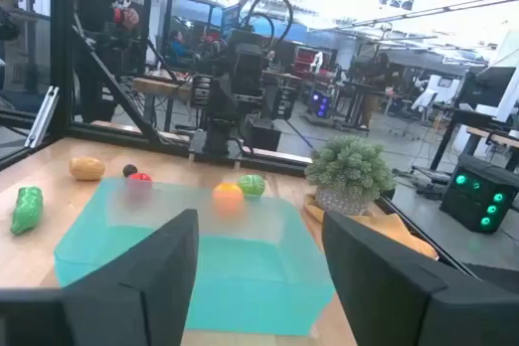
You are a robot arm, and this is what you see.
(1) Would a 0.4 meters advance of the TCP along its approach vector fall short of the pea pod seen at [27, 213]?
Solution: no
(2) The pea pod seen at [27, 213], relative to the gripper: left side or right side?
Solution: left
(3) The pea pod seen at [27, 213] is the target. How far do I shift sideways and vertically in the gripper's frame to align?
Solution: left by 0.251 meters, down by 0.121 meters
